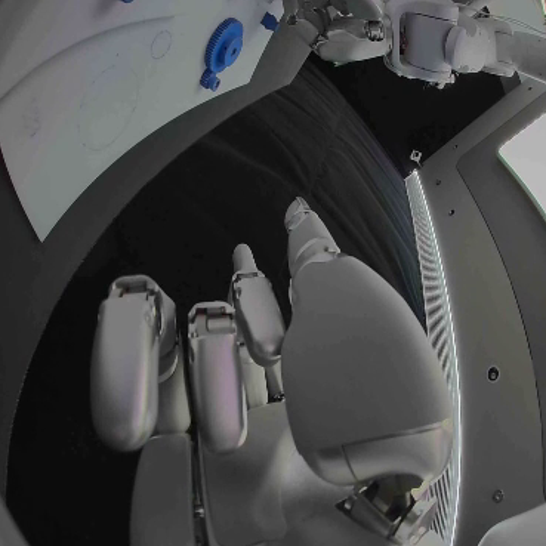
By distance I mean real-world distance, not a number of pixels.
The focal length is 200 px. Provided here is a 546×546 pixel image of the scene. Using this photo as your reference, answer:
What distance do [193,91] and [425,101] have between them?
136.02 inches

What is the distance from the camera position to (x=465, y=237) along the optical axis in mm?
1372

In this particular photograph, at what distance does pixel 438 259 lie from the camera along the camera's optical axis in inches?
61.91

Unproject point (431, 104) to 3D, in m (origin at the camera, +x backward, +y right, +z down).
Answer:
(-1.973, 2.262, -2.078)

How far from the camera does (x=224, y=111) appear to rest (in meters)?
0.34

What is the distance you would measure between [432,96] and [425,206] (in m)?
1.46

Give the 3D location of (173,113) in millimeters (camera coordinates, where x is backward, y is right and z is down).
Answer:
(-201, -124, -154)

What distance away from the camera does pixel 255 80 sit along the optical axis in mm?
362

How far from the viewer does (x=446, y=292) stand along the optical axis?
1346mm

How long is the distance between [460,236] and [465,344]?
0.96 m

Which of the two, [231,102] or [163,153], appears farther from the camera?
[231,102]

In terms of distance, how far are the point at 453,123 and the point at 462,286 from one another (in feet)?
7.93

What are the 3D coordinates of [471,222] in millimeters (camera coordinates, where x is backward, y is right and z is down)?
(-1357, 1972, -444)

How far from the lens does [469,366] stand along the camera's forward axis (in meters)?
0.91

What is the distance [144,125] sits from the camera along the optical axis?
0.17 meters

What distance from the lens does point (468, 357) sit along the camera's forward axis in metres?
0.95

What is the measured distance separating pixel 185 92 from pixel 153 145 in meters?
0.07

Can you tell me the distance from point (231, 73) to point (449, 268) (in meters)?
2.10

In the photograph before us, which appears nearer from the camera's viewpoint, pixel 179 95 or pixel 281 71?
pixel 179 95

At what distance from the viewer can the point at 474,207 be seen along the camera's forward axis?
4.514 ft
